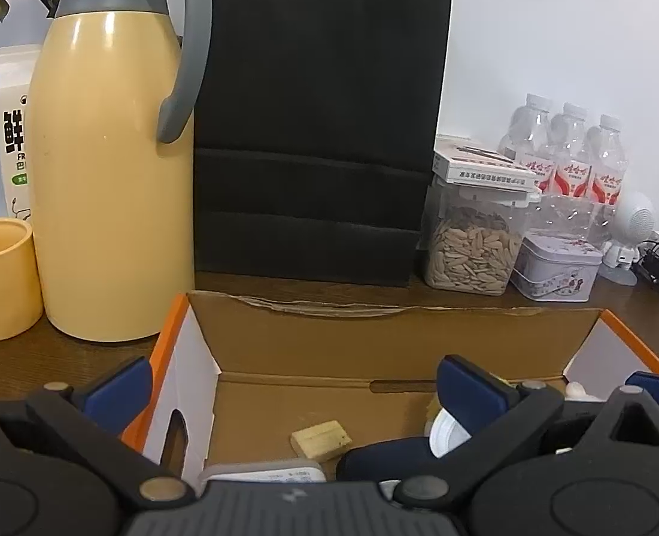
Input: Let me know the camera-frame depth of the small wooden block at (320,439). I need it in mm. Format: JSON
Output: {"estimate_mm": 258}
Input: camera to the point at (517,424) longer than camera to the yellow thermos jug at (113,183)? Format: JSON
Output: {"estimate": false}
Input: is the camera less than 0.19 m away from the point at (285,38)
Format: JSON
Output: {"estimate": false}
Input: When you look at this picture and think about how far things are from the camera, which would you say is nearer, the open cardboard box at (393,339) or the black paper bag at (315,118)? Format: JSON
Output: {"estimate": "open cardboard box"}
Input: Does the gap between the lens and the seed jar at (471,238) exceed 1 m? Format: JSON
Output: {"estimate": false}
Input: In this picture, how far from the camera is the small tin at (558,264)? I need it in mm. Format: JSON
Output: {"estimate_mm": 472}
